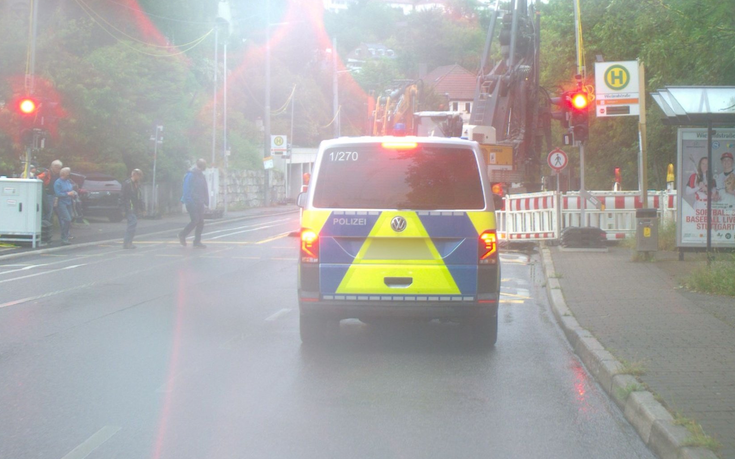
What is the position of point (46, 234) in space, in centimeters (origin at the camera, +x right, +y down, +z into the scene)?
(-627, 10, 2995)

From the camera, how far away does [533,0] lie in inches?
2541

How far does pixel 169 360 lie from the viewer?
12.6 m

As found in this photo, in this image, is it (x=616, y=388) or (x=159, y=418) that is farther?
(x=616, y=388)

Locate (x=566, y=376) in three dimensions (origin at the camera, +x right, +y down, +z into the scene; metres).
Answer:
(1.57, 1.15, 12.16)

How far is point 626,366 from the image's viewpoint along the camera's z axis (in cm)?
1108

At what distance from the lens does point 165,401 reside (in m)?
10.3

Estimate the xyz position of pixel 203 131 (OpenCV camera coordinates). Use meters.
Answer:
(-6.64, -3.94, 62.00)

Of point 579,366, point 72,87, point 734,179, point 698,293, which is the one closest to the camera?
point 579,366

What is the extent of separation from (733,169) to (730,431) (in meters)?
17.8

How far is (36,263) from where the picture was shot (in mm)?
24334

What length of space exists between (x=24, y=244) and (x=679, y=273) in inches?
520

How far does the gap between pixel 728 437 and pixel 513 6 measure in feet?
187

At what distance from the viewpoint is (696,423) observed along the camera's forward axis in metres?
8.64

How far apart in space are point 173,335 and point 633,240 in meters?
17.3

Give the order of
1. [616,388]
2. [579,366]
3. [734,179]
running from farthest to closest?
[734,179], [579,366], [616,388]

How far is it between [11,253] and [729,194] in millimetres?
12338

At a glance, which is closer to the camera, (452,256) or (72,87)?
(452,256)

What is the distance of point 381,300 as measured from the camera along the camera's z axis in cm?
1352

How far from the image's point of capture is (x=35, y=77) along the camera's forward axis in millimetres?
36277

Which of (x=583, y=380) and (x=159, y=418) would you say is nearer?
(x=159, y=418)

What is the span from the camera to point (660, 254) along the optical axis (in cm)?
2571

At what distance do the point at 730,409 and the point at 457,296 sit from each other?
457 cm
